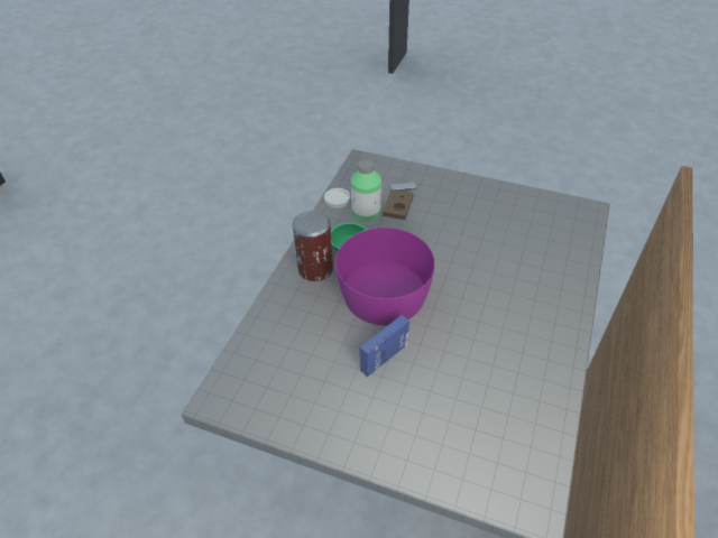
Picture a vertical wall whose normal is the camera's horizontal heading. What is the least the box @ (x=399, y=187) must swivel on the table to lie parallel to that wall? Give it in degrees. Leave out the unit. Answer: 10
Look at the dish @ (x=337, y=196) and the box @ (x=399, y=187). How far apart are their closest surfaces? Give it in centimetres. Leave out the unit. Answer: 9.1
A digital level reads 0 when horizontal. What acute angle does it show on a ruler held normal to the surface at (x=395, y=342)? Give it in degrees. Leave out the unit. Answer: 0
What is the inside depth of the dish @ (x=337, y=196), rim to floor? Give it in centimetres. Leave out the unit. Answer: 0.9
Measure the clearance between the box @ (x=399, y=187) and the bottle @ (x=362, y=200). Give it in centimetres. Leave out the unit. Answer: 5.2
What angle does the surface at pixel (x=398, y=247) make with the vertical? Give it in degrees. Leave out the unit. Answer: 8
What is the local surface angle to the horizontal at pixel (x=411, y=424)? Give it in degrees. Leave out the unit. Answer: 0
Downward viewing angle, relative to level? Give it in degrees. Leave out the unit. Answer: 47
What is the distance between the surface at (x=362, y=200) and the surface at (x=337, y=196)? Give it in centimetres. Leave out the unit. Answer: 10.8
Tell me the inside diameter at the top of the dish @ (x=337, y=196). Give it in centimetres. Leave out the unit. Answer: 4.9
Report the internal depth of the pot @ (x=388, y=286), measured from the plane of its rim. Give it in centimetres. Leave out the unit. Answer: 7.9
